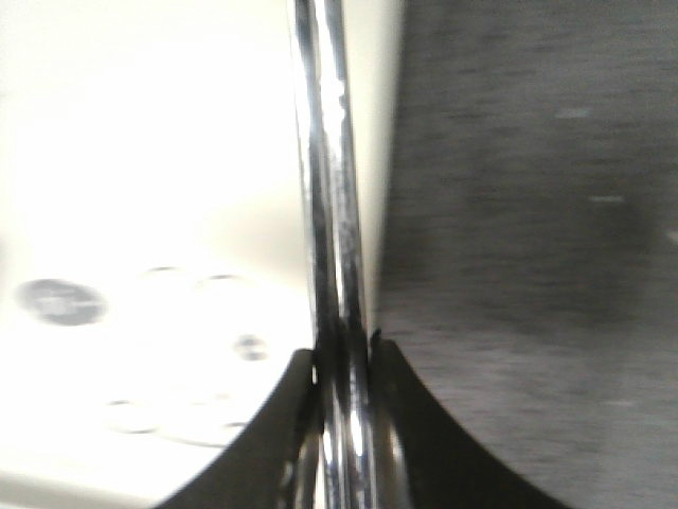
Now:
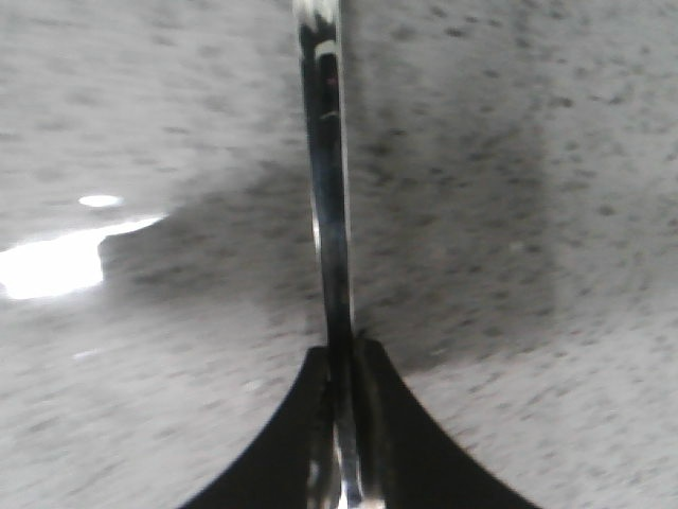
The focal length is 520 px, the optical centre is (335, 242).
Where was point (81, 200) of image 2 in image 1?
out of view
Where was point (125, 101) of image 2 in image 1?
out of view
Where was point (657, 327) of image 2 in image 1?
out of view
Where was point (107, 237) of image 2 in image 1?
out of view
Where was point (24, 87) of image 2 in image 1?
out of view
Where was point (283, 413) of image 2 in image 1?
on the gripper
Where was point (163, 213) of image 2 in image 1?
out of view
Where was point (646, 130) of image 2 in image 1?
out of view
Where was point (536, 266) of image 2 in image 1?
out of view
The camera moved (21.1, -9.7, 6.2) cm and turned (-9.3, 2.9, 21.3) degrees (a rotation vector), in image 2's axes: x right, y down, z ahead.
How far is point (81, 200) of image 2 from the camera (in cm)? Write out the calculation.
Same point in image 1: out of view, so can't triangulate
Depth ≈ 11.1 cm
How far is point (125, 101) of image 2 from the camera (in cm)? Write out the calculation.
Same point in image 1: out of view, so can't triangulate
Depth ≈ 10.4 cm
